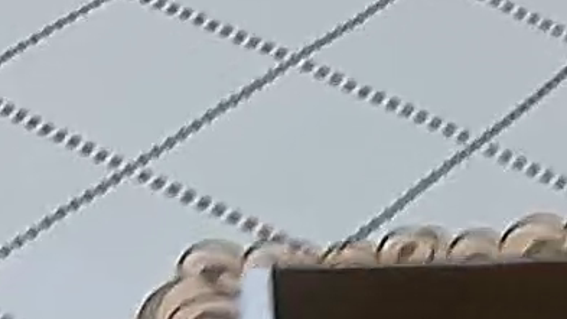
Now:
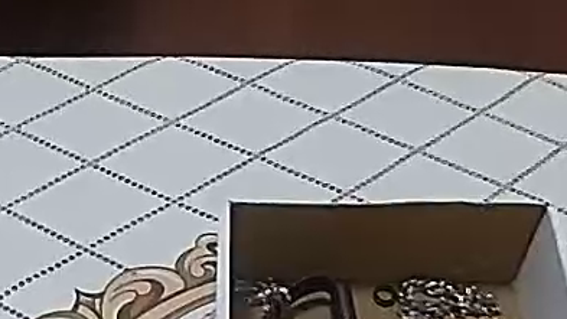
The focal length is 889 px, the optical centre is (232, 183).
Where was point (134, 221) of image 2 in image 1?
[50, 218]
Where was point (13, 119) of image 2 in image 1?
out of view
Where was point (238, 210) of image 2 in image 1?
[290, 273]
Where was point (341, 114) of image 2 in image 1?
out of view
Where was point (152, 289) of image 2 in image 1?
out of view
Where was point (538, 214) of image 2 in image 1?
out of view
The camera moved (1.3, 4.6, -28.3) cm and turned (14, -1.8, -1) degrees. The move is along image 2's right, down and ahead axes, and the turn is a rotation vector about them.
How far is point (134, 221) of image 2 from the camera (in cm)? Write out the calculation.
Same point in image 1: (50, 218)
Lens distortion: small
With the camera's turn undone = (50, 218) rotated by (-14, 1.8, 1) degrees = (70, 438)
Disparity in y = 438 - 221 = 217 px
Pixels from centre = 438 - 183 = 255 px
Depth = (focal length * move down - pixels from centre * move ahead) / disparity = (889 * 4.6 - 255 * (-28.3)) / 217 = (4089.4 - (-7216.5)) / 217 = 11305.9 / 217 = 52.1 cm
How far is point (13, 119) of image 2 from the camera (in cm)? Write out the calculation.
Same point in image 1: out of view, so can't triangulate
Estimated depth ≈ 57.2 cm
